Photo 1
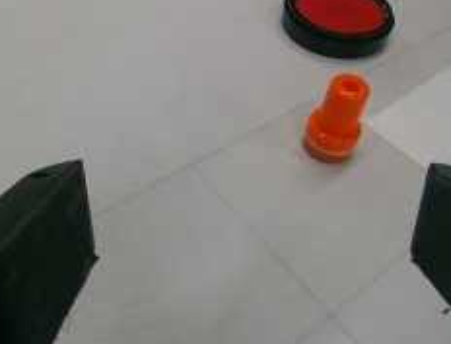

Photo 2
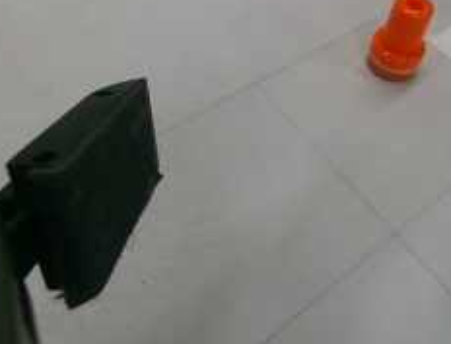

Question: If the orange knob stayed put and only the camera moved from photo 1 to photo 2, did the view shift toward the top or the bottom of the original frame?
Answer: the bottom

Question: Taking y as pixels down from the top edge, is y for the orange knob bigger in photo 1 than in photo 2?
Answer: yes

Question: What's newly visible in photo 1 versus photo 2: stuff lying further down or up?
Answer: up

